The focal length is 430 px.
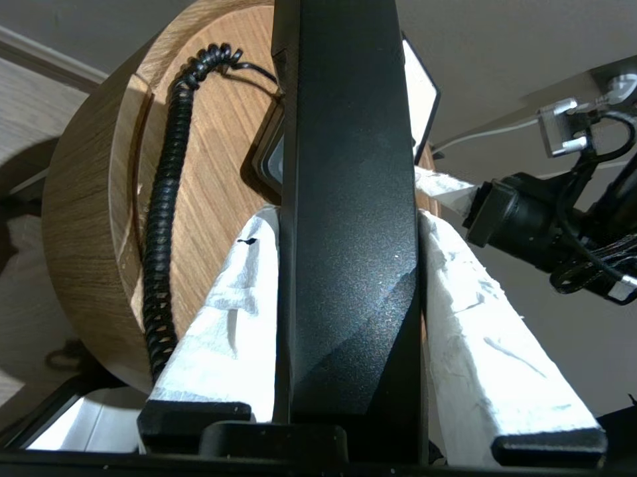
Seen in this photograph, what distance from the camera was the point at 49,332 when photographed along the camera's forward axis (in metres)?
0.742

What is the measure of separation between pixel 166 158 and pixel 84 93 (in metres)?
0.649

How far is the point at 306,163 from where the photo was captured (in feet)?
0.353

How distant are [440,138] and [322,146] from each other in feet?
2.774

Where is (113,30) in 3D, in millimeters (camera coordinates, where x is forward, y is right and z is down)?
(657, -314, -321)

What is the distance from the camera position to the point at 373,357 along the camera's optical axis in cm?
9.4

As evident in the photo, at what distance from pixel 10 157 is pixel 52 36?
21.0cm

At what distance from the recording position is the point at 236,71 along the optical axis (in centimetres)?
34.7

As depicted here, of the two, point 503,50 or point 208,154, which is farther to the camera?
point 503,50

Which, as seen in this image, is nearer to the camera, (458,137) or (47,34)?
(47,34)

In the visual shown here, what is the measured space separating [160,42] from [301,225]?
258 mm

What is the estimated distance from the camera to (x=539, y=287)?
3.100 ft

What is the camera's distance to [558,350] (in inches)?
34.55

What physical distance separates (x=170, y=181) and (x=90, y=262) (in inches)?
3.13

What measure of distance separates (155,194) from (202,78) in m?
0.096

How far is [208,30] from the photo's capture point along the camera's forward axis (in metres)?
0.334

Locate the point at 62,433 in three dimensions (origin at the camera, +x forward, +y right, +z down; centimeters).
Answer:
(53.4, -32.5, 24.9)

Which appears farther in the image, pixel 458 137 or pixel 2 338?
pixel 458 137

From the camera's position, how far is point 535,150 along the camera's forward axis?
93.1 cm

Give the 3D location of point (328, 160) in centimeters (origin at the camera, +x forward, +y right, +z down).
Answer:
(10.9, 0.2, -1.9)

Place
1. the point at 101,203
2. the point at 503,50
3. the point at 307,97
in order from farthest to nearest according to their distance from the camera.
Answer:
the point at 503,50 > the point at 101,203 > the point at 307,97

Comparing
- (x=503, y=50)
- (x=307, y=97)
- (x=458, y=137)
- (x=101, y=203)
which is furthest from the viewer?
(x=458, y=137)

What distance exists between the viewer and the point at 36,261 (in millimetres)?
729
